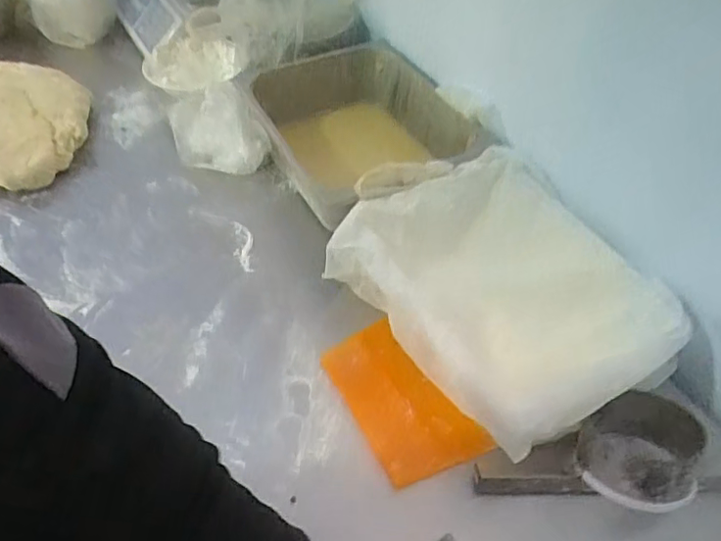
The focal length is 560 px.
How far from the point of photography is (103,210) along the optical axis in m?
0.83

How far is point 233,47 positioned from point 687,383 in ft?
2.85

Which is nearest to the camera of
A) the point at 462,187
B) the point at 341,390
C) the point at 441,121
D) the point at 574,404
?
the point at 574,404

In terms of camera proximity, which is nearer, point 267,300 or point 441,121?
point 267,300

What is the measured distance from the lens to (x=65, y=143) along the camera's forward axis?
89.8 cm

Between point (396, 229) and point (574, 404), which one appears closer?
point (574, 404)

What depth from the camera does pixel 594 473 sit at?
1.679ft

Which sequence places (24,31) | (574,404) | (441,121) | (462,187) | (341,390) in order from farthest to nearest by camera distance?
(24,31) → (441,121) → (462,187) → (341,390) → (574,404)

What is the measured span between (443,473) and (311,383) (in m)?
0.17

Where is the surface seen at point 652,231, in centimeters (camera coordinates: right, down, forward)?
(49.0, -6.5, 93.8)

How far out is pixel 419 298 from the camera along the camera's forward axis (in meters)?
0.64

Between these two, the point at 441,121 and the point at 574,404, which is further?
the point at 441,121

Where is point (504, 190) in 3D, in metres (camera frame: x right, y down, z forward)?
(0.180, -0.100, 0.701)

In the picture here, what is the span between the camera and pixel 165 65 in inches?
39.55

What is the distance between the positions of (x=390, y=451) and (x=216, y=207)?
17.44 inches

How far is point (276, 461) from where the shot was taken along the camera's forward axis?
1.806 feet

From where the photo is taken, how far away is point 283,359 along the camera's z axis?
0.64m

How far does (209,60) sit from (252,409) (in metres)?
0.71

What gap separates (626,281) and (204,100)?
676 mm

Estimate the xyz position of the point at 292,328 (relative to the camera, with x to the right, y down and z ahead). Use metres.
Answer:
(-0.081, 0.070, 0.669)

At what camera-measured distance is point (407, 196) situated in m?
0.67

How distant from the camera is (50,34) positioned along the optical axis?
1155mm

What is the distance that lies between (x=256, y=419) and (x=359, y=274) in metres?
0.20
